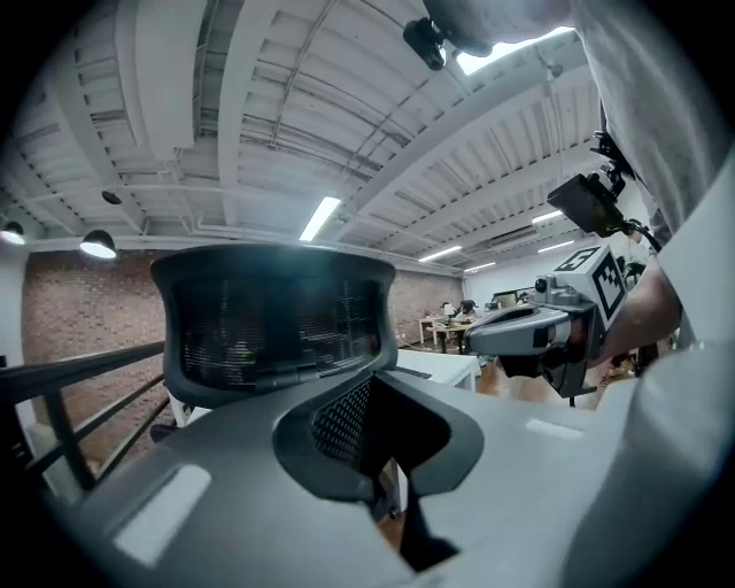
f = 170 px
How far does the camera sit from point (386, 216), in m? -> Point (386, 216) sits about 3.1m away.
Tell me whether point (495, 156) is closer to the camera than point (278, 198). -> Yes
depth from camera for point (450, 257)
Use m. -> I'd estimate 4.8m.
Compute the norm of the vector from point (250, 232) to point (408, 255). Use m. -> I get 3.8m.
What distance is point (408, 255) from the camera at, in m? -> Its depth is about 4.7m.
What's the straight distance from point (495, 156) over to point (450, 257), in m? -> Roughly 3.3m in a straight line.
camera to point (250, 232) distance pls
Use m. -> About 2.4m.
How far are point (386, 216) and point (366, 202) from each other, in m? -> Around 0.9m.
